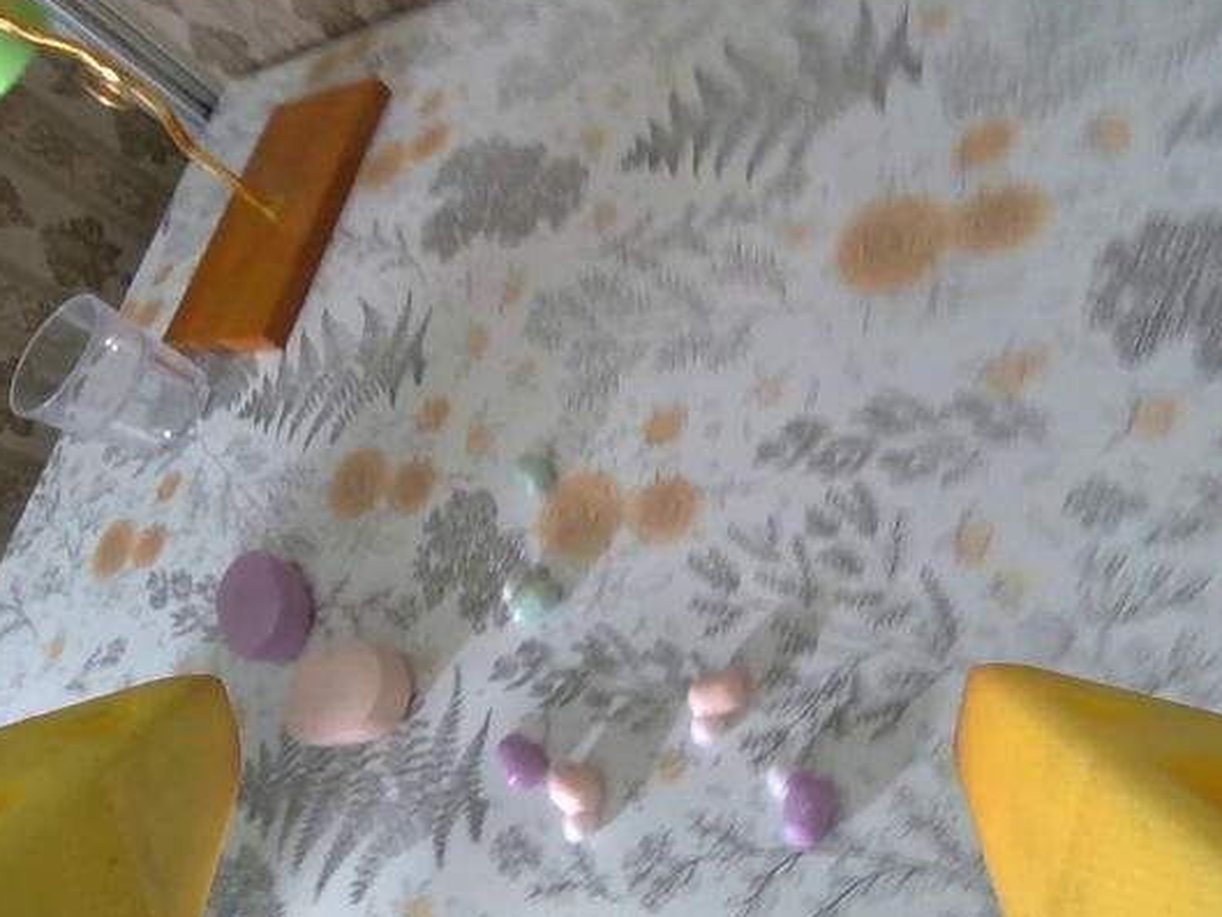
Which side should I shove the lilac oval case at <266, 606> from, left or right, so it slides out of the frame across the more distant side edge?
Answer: left
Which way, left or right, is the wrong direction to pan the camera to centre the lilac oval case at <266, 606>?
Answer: right
